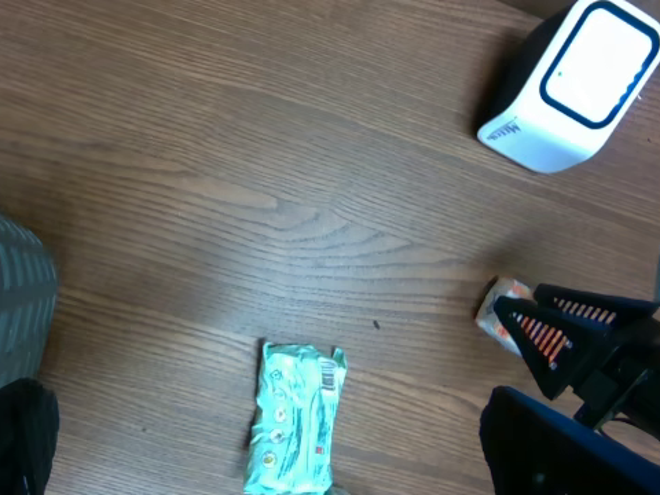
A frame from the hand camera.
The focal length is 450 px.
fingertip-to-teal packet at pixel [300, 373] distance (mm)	286
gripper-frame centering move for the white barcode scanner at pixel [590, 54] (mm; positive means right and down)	[263, -56]
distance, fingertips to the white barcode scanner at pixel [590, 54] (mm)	418
